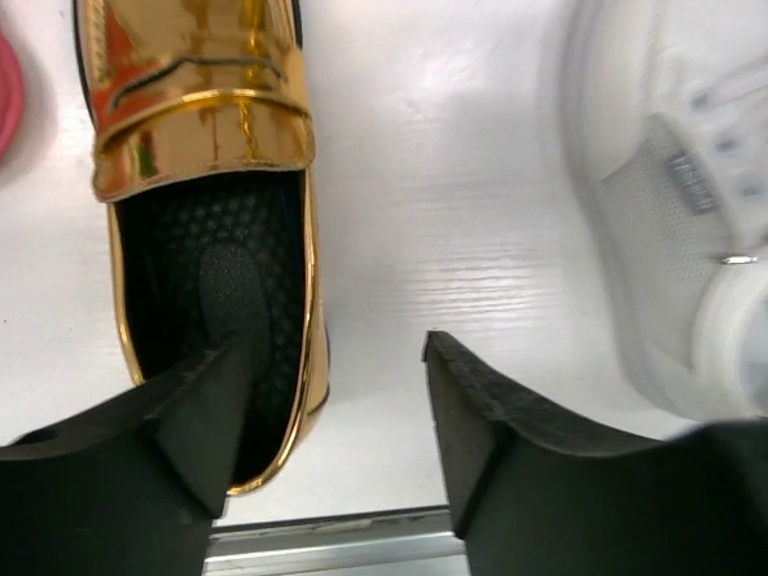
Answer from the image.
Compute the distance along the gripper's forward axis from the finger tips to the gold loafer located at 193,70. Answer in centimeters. 8.4 centimeters
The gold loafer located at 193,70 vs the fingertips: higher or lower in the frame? higher
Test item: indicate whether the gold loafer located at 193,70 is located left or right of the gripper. left
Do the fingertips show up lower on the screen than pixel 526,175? yes
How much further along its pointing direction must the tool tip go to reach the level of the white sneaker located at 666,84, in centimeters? 11.1 centimeters
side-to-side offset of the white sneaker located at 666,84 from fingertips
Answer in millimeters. right 133 millimeters
